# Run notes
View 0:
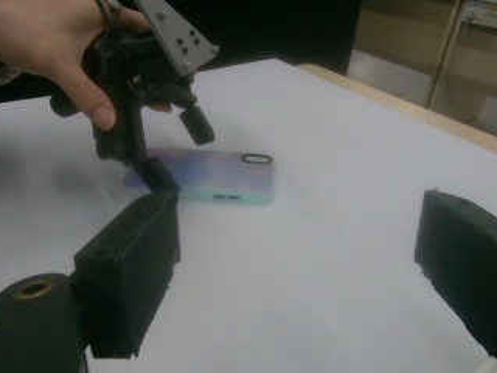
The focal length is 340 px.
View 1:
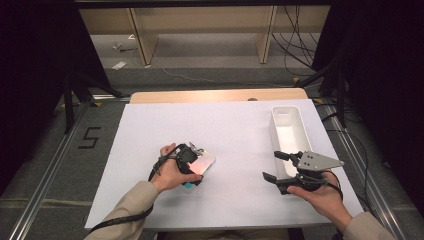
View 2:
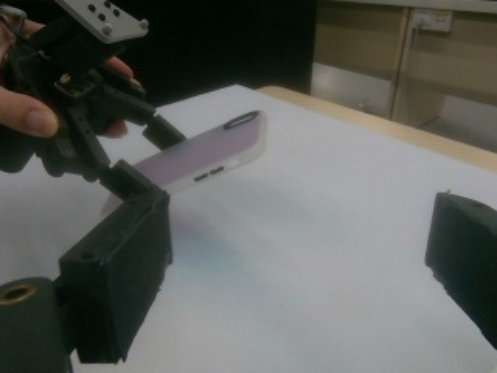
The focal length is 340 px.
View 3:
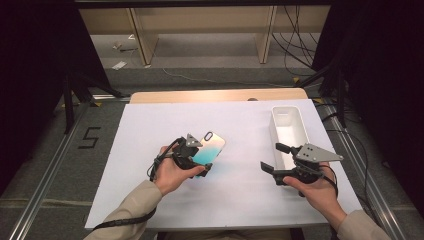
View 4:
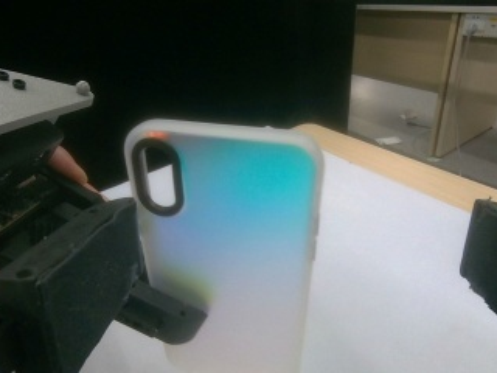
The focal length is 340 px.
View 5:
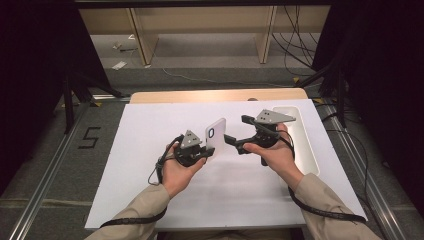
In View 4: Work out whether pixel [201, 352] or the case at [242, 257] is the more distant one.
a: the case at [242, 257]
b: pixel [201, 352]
b
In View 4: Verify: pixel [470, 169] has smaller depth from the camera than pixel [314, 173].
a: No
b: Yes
a
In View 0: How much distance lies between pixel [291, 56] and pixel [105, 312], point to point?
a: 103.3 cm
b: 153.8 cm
b
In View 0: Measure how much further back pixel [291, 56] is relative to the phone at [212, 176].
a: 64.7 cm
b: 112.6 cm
b
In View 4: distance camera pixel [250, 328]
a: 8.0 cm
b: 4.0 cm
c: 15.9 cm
c
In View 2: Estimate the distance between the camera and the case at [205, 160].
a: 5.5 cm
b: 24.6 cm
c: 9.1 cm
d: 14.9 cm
b
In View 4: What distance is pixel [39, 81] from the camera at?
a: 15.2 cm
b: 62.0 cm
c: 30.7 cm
a
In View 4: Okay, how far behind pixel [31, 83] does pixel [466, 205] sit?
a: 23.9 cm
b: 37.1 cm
a
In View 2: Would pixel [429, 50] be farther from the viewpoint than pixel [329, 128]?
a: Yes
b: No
a
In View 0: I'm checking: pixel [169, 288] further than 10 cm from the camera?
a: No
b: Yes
b
